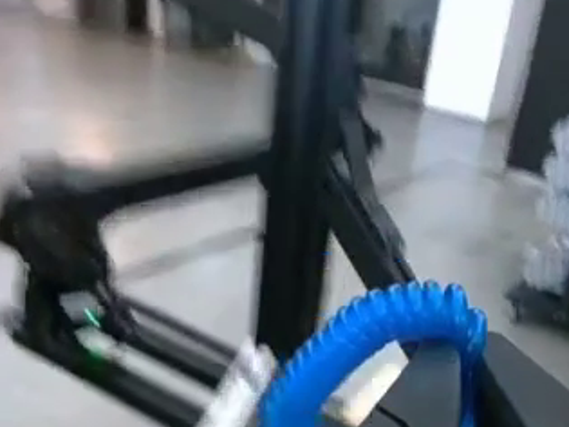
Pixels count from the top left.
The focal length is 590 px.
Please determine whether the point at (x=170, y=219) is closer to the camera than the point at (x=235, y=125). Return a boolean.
True
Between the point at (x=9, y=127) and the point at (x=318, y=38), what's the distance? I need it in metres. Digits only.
4.02
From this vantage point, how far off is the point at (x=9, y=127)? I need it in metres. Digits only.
3.96
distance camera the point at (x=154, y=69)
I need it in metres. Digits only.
5.71
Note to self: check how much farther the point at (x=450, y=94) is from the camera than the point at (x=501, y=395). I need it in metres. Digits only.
4.91
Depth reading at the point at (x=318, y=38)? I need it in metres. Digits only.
0.30
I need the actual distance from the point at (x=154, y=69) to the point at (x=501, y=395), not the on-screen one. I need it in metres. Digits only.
5.90
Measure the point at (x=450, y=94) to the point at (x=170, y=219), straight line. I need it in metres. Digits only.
2.95
